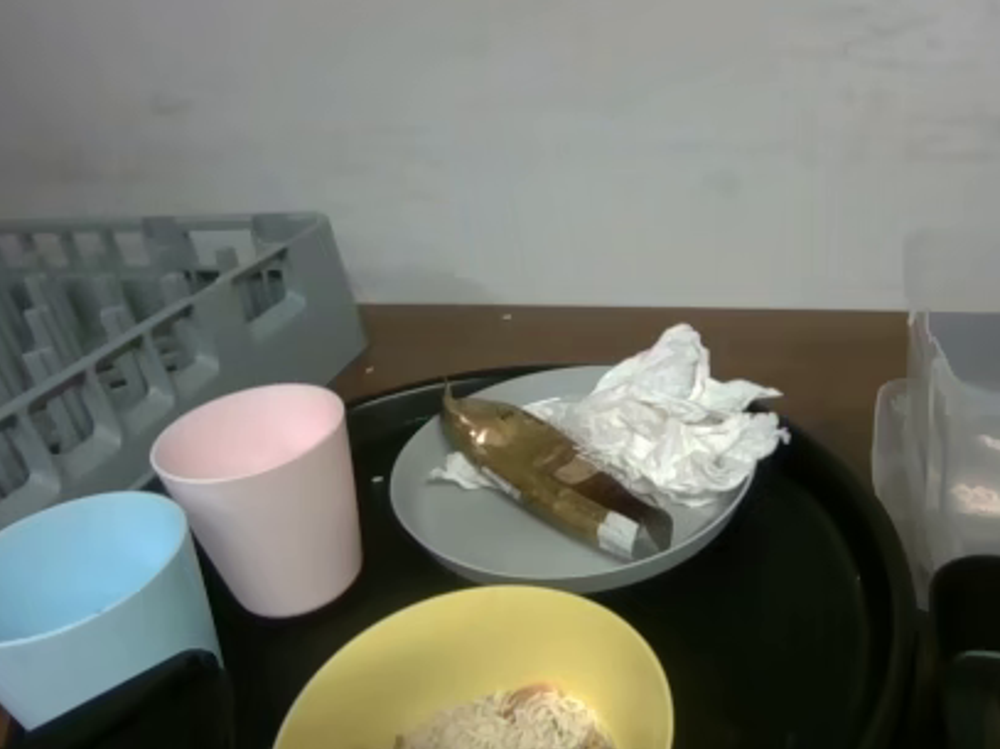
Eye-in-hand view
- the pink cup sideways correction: 12.6 cm to the left
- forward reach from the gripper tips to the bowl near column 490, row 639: 15.9 cm
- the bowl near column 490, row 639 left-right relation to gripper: left
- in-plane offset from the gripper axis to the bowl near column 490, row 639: 4.3 cm to the left, 13.0 cm down
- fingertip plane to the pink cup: 20.2 cm
